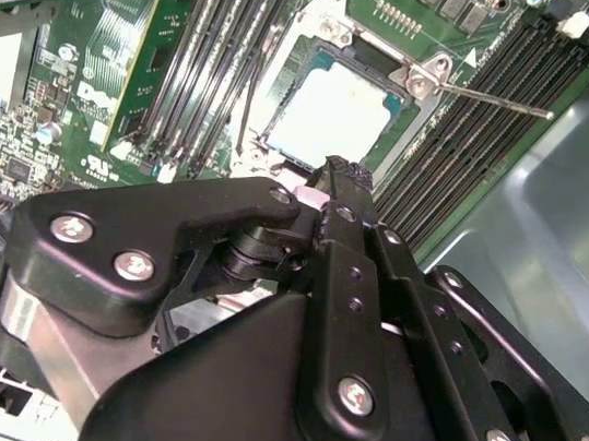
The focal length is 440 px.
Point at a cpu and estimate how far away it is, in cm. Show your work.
Pixel: (330, 114)
Edges: (305, 163), (361, 79)
Size in the image = √((361 − 305)² + (163 − 79)²) = 101 px
Actual size ≈ 4.9 cm
Distance from the camera = focal length × actual size ÷ size in the image = 440 × 4.9 ÷ 101 = 21.3 cm
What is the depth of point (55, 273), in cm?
6.3
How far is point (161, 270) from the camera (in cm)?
7.1
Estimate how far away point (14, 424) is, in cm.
22.8
